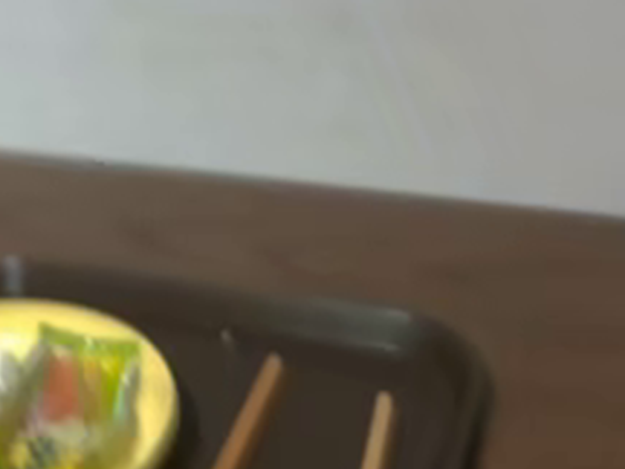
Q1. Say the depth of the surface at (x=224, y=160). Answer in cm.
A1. 67.6 cm.

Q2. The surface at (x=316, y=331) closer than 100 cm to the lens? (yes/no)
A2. Yes.

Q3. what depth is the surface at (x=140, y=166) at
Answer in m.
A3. 0.699 m.

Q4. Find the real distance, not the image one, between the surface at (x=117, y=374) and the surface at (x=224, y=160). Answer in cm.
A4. 28.6 cm.

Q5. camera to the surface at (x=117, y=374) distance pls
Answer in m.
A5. 0.415 m.

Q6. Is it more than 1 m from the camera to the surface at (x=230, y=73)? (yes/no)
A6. No.

